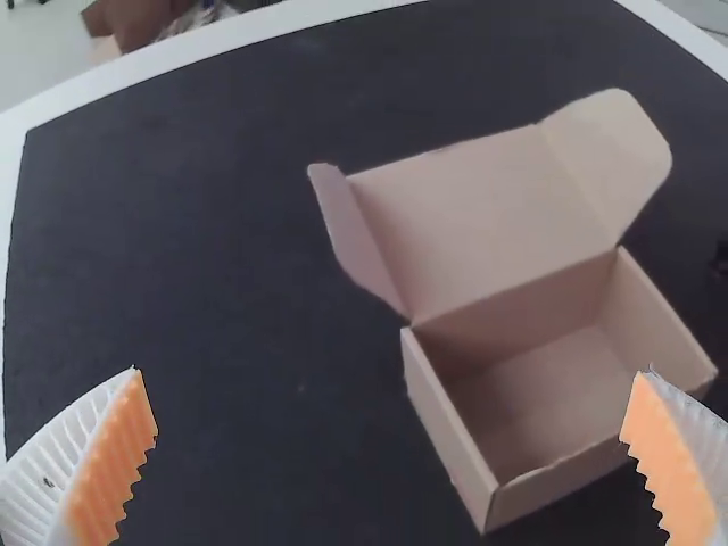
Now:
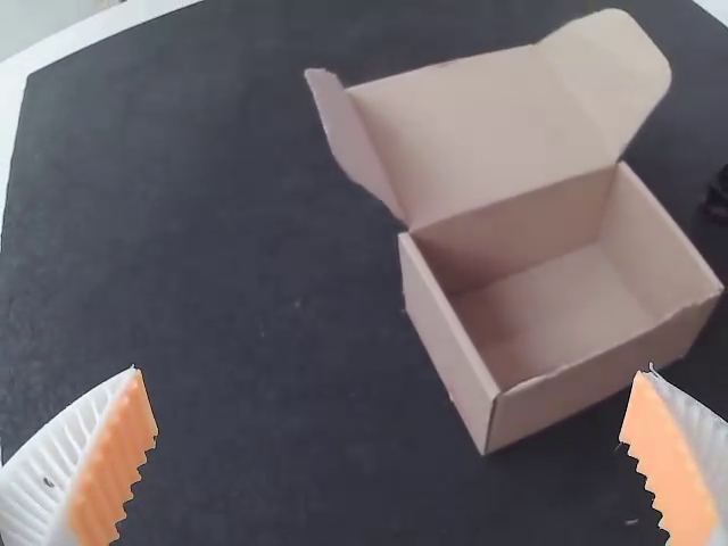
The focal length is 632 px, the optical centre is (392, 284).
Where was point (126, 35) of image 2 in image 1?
[124, 95]
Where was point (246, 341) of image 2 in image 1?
[251, 424]
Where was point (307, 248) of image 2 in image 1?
[310, 331]
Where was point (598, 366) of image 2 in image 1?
[594, 454]
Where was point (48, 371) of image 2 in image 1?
hidden
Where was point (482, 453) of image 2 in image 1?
[482, 532]
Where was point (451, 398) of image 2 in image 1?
[452, 482]
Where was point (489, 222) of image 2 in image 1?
[489, 312]
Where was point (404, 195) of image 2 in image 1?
[406, 288]
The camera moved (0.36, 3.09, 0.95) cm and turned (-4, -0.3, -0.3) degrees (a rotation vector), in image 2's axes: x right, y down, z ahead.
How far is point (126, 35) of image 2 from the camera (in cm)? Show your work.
In image 1: (124, 95)
Lens distortion: too large to triangulate
Depth by eye ≈ 77.5 cm
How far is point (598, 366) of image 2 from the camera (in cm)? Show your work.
In image 1: (594, 454)
Lens distortion: too large to triangulate
Depth by eye ≈ 34.9 cm
